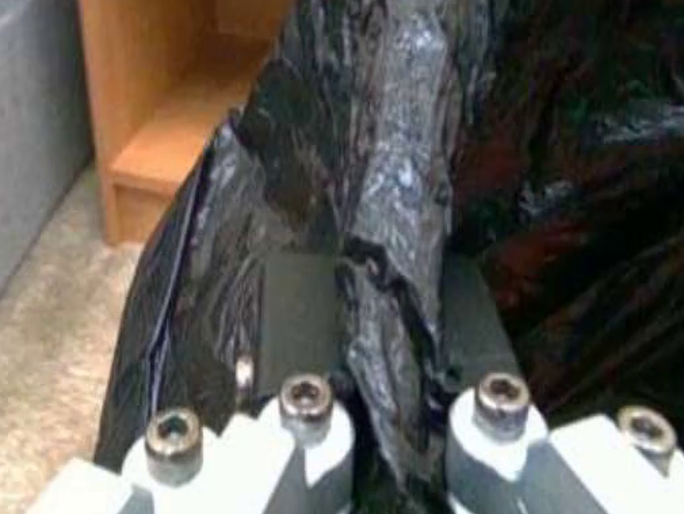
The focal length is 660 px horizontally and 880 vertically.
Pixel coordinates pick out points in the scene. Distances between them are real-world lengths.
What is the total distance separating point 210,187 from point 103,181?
50.8cm

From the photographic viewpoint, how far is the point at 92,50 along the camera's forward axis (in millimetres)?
561

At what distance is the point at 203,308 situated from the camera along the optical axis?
0.136 meters

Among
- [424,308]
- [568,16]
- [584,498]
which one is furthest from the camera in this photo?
[568,16]

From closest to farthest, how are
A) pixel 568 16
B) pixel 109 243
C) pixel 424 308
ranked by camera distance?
pixel 424 308 < pixel 568 16 < pixel 109 243

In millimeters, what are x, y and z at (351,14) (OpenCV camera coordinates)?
(2, -34, 122)

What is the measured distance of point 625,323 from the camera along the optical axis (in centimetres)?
22.4

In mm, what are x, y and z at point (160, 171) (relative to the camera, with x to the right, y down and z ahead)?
(-171, -60, 610)

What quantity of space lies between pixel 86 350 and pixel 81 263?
93 millimetres

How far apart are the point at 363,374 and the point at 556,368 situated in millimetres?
141

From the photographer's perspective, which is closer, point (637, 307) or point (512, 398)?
point (512, 398)

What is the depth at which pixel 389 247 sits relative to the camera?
0.337 feet

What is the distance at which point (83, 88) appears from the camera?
675mm

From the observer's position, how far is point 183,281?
0.472 ft

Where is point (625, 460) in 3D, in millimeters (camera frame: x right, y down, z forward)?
(34, 18, 81)

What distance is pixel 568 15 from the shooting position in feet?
0.550

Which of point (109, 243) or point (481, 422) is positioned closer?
point (481, 422)

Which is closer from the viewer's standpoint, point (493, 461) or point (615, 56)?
point (493, 461)

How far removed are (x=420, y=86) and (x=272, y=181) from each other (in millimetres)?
43

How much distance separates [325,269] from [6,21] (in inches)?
20.54

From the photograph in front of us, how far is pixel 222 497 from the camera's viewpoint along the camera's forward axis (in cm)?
7.8

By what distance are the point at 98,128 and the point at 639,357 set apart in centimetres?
50.1

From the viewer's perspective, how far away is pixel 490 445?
0.305 ft
